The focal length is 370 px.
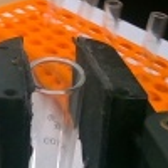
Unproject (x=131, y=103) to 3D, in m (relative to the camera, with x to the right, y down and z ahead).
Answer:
(0.010, 0.004, 0.081)

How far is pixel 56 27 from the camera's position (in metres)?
0.449

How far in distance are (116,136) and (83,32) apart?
38.2 cm

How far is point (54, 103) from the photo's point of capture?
0.279 ft

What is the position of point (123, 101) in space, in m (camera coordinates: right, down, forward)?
(0.008, 0.004, 0.080)

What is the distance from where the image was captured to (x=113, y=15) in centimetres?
37.8

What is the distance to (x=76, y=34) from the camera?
44.7 cm

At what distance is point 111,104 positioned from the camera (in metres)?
0.081

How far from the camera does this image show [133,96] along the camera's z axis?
81 millimetres

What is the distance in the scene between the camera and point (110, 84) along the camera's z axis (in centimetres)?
8.4

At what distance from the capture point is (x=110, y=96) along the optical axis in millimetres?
81
